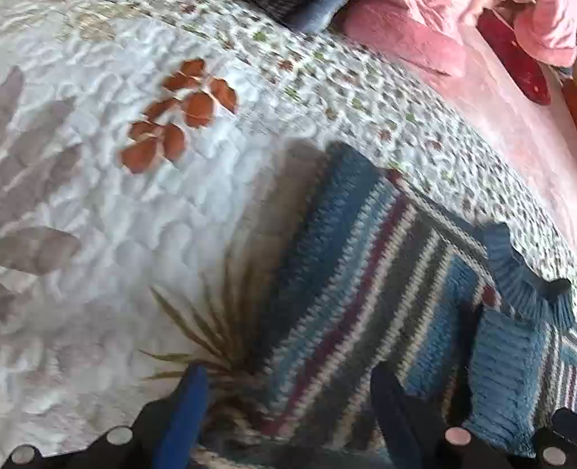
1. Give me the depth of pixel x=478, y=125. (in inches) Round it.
Approx. 15 in.
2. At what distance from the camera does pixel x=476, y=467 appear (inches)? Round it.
Approx. 2 in.
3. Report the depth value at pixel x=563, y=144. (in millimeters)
Approx. 553 mm.
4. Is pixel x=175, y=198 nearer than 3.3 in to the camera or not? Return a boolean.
False
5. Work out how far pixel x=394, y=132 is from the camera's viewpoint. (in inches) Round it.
Approx. 11 in.
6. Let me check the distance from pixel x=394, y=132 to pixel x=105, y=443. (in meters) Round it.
Approx. 0.29 m.
